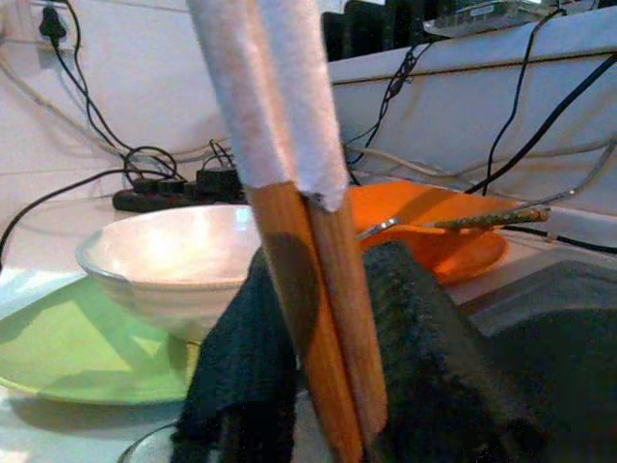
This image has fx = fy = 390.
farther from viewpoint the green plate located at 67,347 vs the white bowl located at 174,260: white bowl
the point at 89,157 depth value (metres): 0.660
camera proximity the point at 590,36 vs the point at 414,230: point at 414,230
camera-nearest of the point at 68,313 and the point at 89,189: point at 68,313
